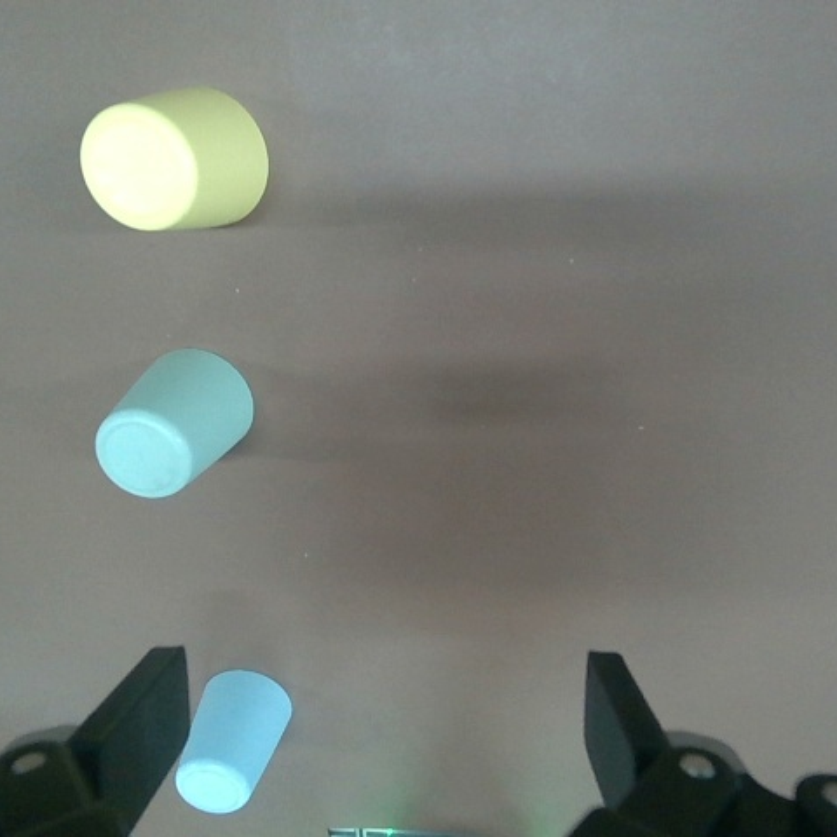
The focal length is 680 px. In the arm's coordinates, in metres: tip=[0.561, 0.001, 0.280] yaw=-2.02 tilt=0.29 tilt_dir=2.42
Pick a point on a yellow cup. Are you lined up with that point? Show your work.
Yellow cup: at (176, 157)
Going straight down, the gripper lands at: (452, 342)
Error right in the image ≈ -0.124 m
Error up in the image ≈ 0.111 m
Image right, in the arm's axes = (cos(yaw), sin(yaw)) = (cos(-2.02), sin(-2.02)) = (-0.434, -0.901)
Image up, in the arm's axes = (-sin(yaw), cos(yaw)) = (0.901, -0.434)
Move = error right × image right + error up × image up = -0.124 × (-0.434, -0.901) + 0.111 × (0.901, -0.434) = (0.154, 0.064) m
Target = tip + move = (0.561, 0.001) + (0.154, 0.064) = (0.715, 0.065) m
Length of the move = √(0.154² + 0.064²) = 0.167 m
Lined up (within 0.02 m)? 0.167 ≥ 0.02, so no
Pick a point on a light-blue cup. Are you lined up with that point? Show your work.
Light-blue cup: at (187, 408)
Going straight down, the gripper lands at: (452, 342)
Error right in the image ≈ -0.151 m
Error up in the image ≈ -0.025 m
Image right, in the arm's axes = (cos(yaw), sin(yaw)) = (cos(-2.02), sin(-2.02)) = (-0.434, -0.901)
Image up, in the arm's axes = (-sin(yaw), cos(yaw)) = (0.901, -0.434)
Move = error right × image right + error up × image up = -0.151 × (-0.434, -0.901) + (-0.025) × (0.901, -0.434) = (0.043, 0.147) m
Target = tip + move = (0.561, 0.001) + (0.043, 0.147) = (0.604, 0.148) m
Length of the move = √(0.043² + 0.147²) = 0.153 m
Lined up (within 0.02 m)? 0.153 ≥ 0.02, so no
